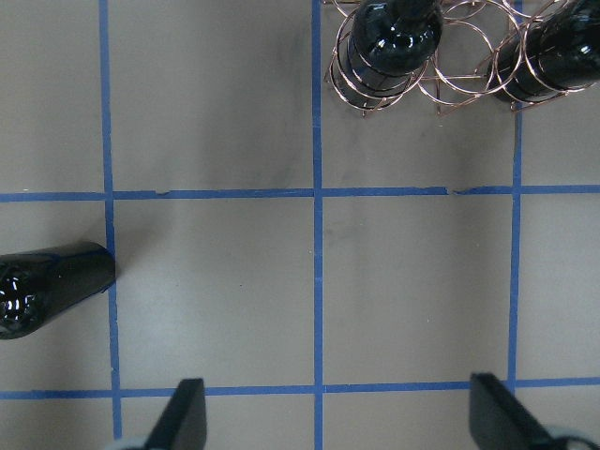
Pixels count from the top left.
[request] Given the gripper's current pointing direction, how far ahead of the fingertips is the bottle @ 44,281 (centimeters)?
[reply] Around 21.2 cm
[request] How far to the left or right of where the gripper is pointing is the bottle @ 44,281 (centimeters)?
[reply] Left 23.4 cm
